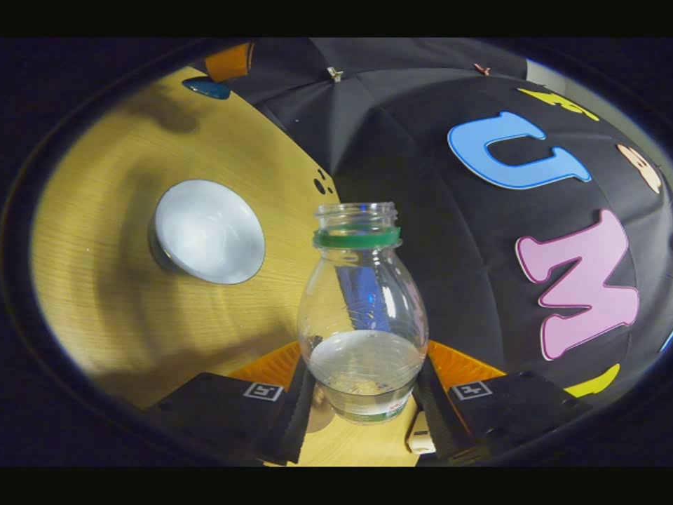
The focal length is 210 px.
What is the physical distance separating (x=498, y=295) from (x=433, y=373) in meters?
0.326

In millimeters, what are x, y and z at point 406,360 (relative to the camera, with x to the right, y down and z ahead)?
(33, 59, 85)

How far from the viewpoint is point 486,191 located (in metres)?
0.319

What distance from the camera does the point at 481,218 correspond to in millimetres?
328

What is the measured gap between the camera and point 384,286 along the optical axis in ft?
0.283

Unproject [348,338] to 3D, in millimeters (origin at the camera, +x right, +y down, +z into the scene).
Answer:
(4, 42, 84)

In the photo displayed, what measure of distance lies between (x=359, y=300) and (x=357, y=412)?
8.9cm

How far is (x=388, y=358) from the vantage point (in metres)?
0.083

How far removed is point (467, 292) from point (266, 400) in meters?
0.391

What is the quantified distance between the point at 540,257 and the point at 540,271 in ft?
0.094

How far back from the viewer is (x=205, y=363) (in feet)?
0.326

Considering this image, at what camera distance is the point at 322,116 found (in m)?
0.492

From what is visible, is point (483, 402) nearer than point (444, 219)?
Yes

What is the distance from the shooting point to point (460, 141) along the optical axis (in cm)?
33.6

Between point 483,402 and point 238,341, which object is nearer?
point 483,402

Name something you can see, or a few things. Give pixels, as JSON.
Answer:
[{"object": "clear water bottle", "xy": [364, 315]}]

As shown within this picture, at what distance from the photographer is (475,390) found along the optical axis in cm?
5.4

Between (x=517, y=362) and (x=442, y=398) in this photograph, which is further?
(x=517, y=362)
